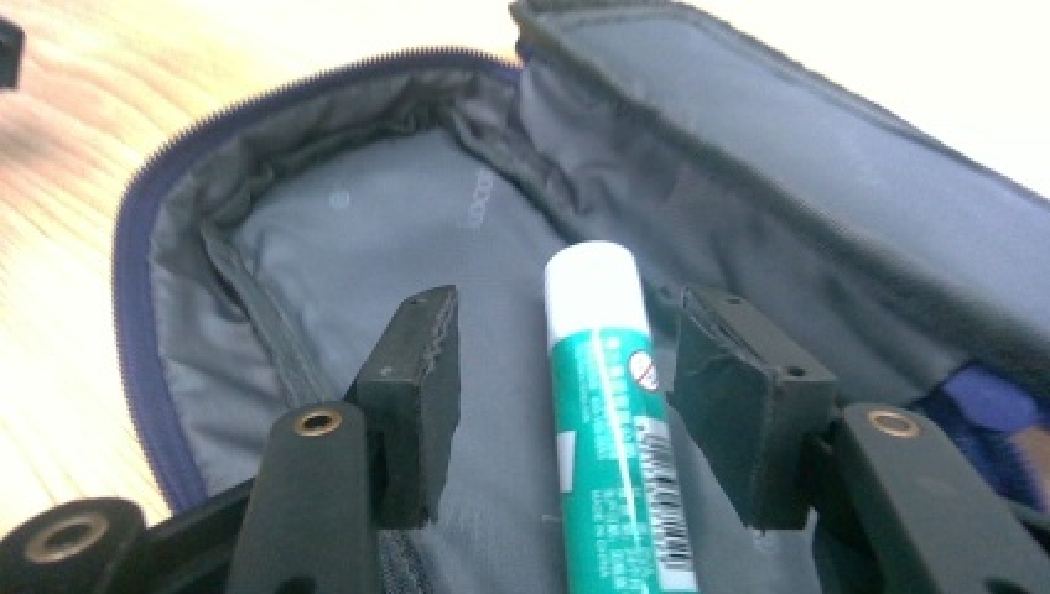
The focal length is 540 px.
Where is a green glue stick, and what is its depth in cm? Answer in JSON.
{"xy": [627, 550], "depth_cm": 10.0}
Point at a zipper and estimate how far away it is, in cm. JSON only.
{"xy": [152, 407], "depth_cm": 11.3}
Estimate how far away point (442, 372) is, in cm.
8.2
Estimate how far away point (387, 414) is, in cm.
7.1
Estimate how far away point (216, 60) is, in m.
0.252
